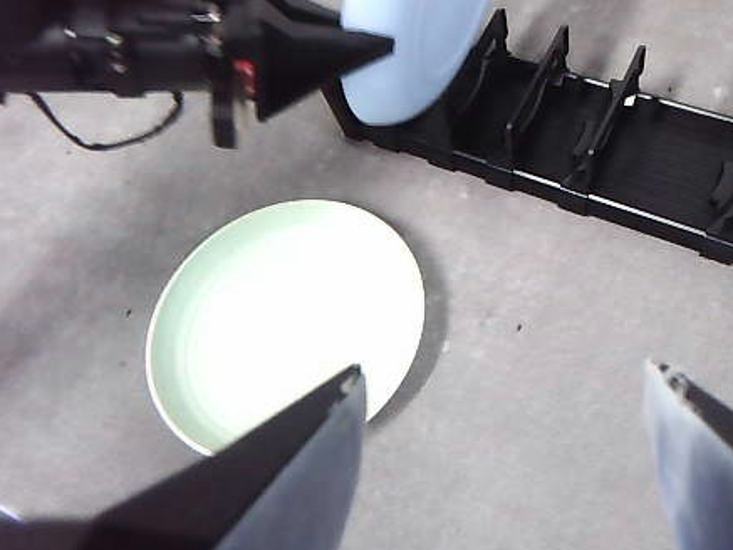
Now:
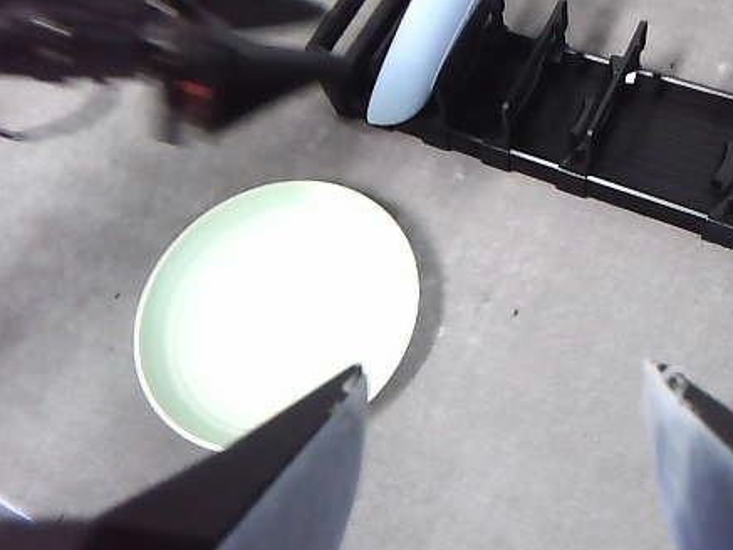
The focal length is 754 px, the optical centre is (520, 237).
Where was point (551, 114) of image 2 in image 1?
[552, 136]
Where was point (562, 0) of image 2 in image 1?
[564, 26]
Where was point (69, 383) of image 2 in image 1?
[81, 397]
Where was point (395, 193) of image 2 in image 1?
[401, 212]
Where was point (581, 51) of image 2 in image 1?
[581, 75]
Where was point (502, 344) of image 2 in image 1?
[505, 358]
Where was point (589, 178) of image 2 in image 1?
[590, 197]
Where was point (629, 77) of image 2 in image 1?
[629, 100]
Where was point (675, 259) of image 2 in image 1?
[674, 275]
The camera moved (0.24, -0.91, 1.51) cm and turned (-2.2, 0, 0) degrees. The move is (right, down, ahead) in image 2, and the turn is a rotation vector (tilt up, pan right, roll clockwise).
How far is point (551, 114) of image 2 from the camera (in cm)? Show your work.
Match in image 1: (552, 136)
Lens distortion: small
Corrected for the turn = (552, 136) rotated by (2.2, 0, 0) degrees = (552, 106)
Parallax in y = 106 - 114 = -8 px, too small to triangulate
Depth by eye ≈ 58.3 cm
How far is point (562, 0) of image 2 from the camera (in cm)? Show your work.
Match in image 1: (564, 26)
Lens distortion: small
Corrected for the turn = (564, 26) rotated by (2.2, 0, 0) degrees = (565, -6)
Parallax in y = -6 - 0 = -6 px, too small to triangulate
Depth by eye ≈ 55.3 cm
